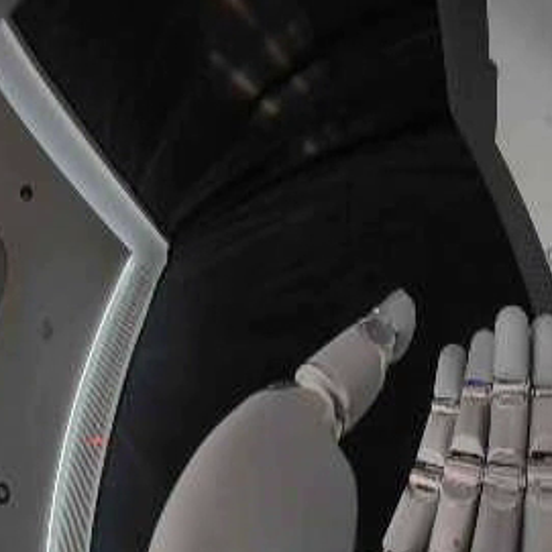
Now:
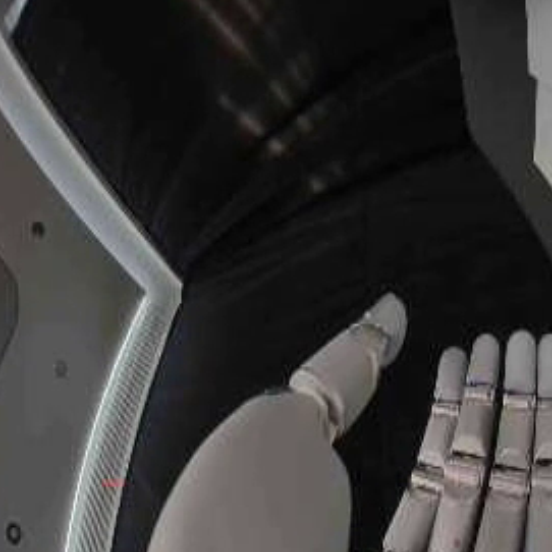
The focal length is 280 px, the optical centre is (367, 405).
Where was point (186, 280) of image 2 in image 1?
[172, 240]
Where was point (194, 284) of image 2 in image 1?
[180, 244]
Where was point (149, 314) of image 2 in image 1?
[135, 274]
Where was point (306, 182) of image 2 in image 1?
[299, 143]
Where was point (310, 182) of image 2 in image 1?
[303, 143]
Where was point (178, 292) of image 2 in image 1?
[163, 252]
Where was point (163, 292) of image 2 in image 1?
[149, 252]
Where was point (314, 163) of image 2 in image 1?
[306, 126]
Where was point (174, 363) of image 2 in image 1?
[158, 322]
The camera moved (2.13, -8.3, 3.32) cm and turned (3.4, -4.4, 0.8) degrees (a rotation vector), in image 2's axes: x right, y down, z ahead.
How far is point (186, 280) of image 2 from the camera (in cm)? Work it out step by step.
Same point in image 1: (172, 240)
Lens distortion: too large to triangulate
Estimated depth ≈ 147.5 cm
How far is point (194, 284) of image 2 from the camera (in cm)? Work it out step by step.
Same point in image 1: (180, 244)
Lens distortion: too large to triangulate
Estimated depth ≈ 145.4 cm
